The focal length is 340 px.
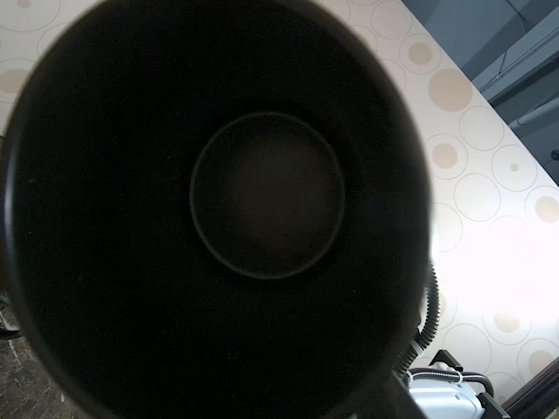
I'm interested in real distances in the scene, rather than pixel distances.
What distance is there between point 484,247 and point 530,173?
8.03 inches

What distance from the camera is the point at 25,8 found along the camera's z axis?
50.8cm

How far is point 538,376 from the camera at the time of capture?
30.02 inches

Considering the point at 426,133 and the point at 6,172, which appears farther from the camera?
the point at 426,133

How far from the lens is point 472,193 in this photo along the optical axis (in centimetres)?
80.6

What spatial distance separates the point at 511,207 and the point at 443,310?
275 millimetres

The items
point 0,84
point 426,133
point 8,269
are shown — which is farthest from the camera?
point 426,133

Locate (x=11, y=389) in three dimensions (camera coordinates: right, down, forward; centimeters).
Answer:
(-30.0, 18.7, 39.1)

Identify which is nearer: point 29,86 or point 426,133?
point 29,86

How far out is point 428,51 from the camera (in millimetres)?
843

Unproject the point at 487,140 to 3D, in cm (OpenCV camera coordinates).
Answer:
(49.6, -15.5, 81.9)

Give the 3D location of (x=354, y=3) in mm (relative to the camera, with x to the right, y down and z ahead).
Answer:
(194, -504, 859)

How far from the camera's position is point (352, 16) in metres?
0.856

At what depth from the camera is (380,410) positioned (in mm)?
77

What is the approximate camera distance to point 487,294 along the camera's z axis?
0.783 meters

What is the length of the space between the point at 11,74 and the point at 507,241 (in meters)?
1.060

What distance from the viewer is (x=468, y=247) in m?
0.793

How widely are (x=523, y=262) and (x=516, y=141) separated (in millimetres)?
265

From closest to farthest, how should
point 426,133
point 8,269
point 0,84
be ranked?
1. point 8,269
2. point 0,84
3. point 426,133

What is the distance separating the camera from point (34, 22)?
535 mm

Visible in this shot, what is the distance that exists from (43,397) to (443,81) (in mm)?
952

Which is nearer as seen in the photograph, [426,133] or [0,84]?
[0,84]
